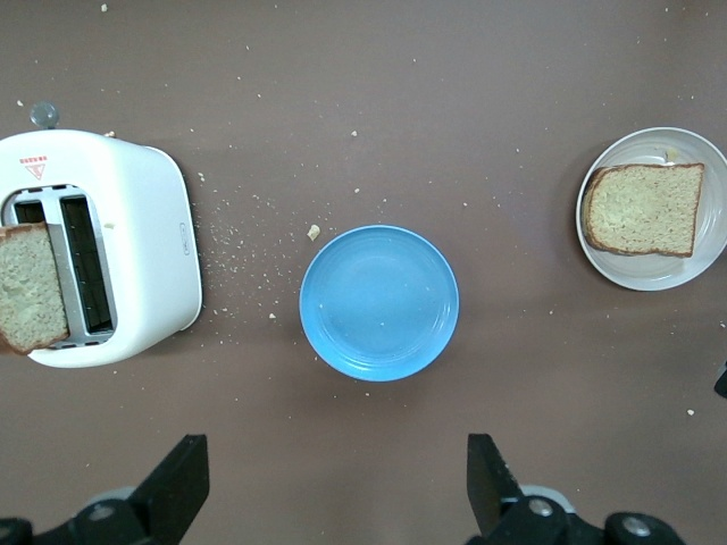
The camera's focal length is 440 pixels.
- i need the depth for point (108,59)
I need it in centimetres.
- 53 centimetres
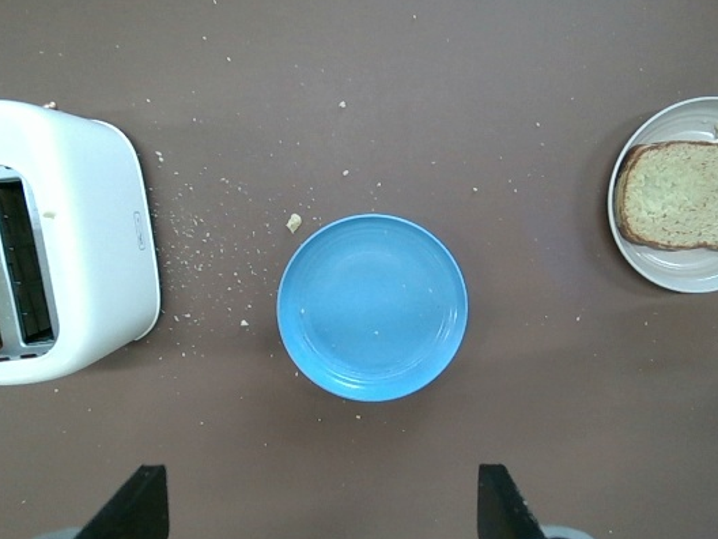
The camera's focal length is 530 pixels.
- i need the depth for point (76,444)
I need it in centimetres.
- 59 centimetres
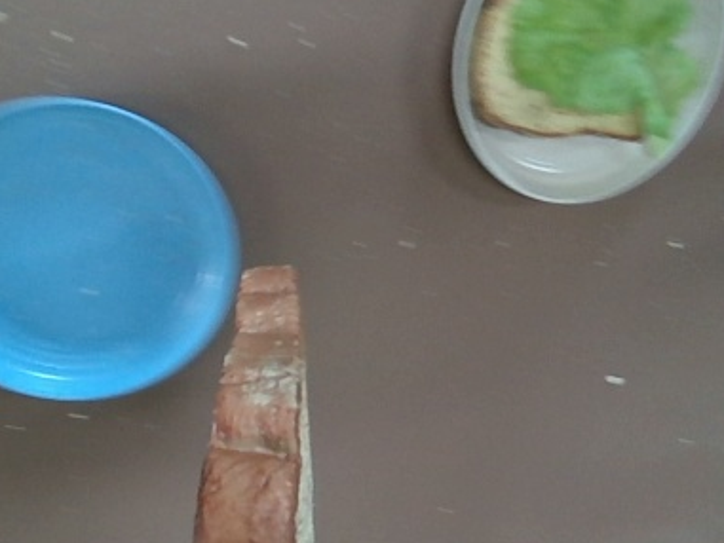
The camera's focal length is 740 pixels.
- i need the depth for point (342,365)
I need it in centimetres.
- 56 centimetres
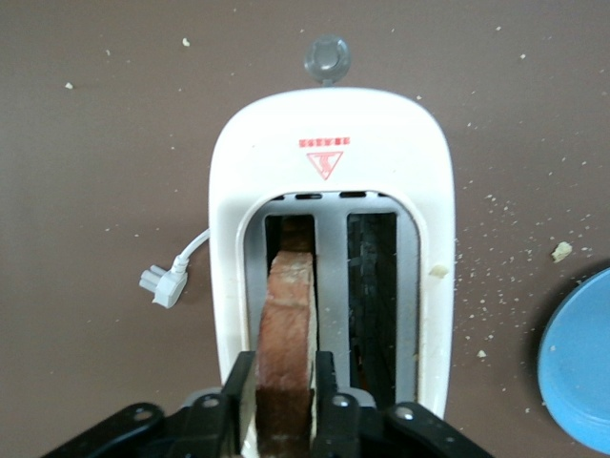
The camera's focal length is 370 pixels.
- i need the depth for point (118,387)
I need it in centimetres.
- 38 centimetres
